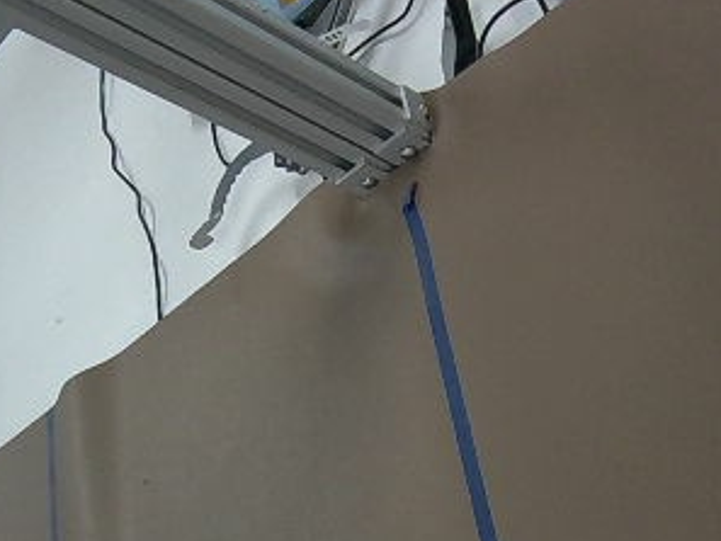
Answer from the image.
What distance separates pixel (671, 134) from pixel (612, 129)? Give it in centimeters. Approximately 3.4 centimeters
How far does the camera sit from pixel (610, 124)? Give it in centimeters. Approximately 56.4 centimeters
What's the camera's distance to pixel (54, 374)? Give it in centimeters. Approximately 112.4 centimeters
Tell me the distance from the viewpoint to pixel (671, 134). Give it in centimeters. Approximately 53.5 centimeters
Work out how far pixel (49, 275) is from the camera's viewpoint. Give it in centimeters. Approximately 119.5 centimeters
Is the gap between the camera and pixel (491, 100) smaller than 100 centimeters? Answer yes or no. Yes
